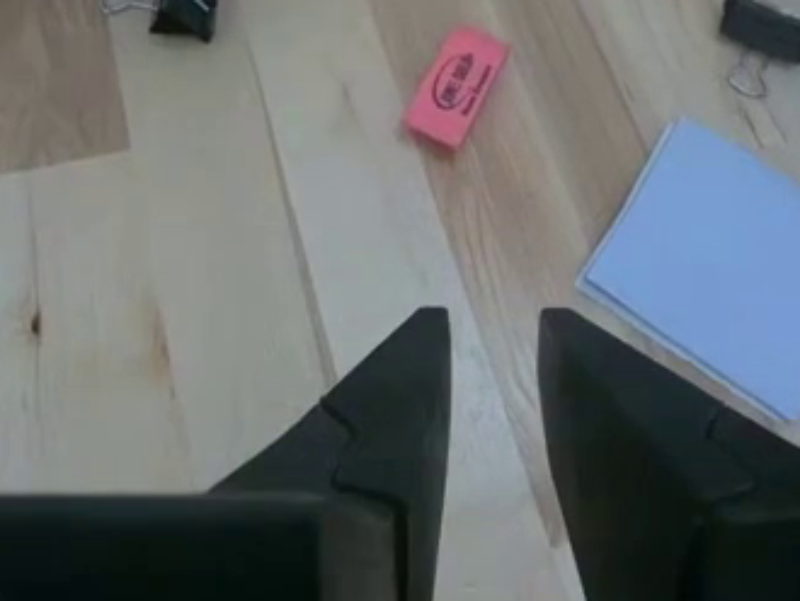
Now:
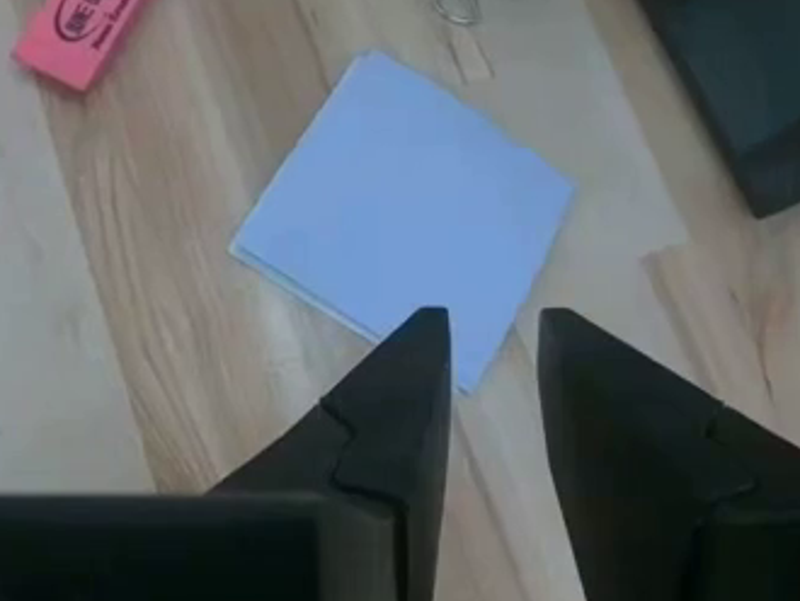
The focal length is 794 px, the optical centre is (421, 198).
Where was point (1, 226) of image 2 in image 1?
[396, 256]
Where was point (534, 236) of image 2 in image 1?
out of view
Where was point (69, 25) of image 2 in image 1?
[443, 96]
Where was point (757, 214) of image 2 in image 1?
out of view
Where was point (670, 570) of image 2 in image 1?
on the gripper
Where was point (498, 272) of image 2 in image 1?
out of view
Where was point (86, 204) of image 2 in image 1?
[459, 241]
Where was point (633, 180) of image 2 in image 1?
out of view
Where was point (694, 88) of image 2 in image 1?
out of view
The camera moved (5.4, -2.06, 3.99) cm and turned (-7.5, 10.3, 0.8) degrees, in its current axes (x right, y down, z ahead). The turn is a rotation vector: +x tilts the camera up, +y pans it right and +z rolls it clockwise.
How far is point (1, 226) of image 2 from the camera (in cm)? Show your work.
In image 1: (396, 256)
Lens distortion: small
With the camera's turn undone = (396, 256) rotated by (7.5, -10.3, -0.8) degrees = (251, 153)
Disparity in x = 251 - 1 = 250 px
Pixels from centre = 251 - 421 = -170 px
Depth = (focal length × move right - pixels from centre × move ahead) / disparity = (794 × 5.4 - (-170) × 3.99) / 250 = (4287.6 - (-678.3)) / 250 = 4965.9 / 250 = 19.9 cm
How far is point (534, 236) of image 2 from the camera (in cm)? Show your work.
In image 1: out of view, so can't triangulate
Depth by eye ≈ 23.5 cm
